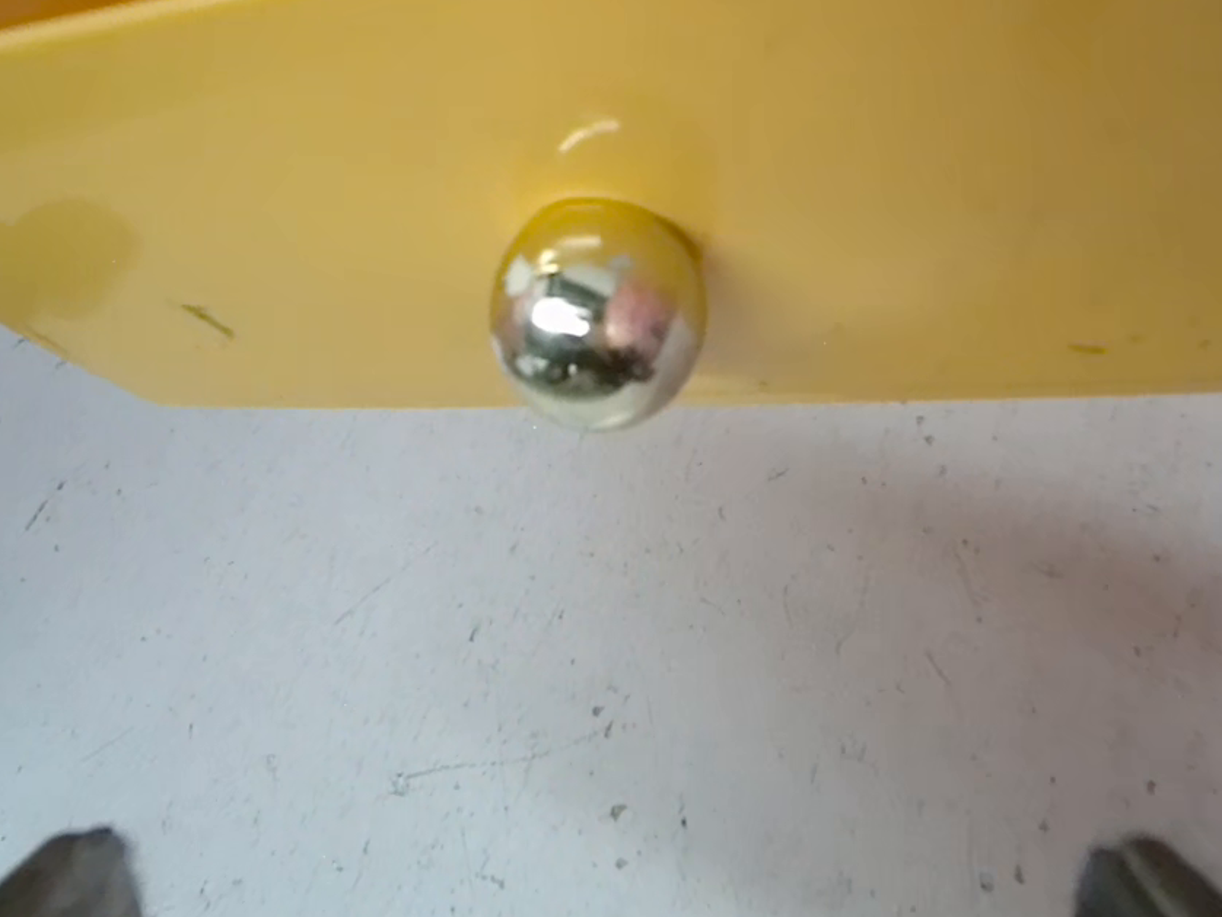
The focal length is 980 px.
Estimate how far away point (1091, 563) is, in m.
0.206
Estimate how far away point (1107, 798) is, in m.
0.187
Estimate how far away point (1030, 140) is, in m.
0.086
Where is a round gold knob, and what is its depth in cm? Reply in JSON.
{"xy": [598, 318], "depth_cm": 9.6}
